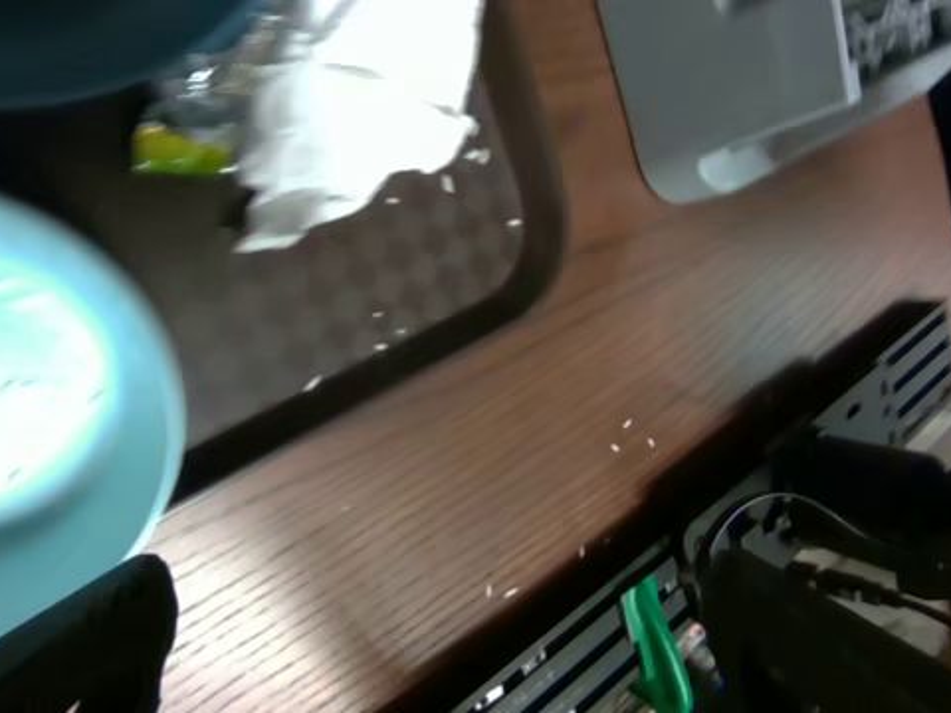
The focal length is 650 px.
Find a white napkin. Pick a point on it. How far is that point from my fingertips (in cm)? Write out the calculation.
Where the fingertips would meet: at (434, 585), depth ≈ 9.5 cm
White napkin: at (359, 111), depth ≈ 20.4 cm
Forward = object depth − fingertip depth = 20.4 − 9.5 = 10.9 cm
Right of the fingertips ≈ -2.5 cm
Down from the fingertips ≈ -11.2 cm
Distance = √(forward² + right² + down²) = √(10.9² + (-2.5)² + (-11.2)²) = 15.8 cm
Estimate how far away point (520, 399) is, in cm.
29.3
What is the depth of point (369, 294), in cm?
25.2
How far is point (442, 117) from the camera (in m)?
0.226
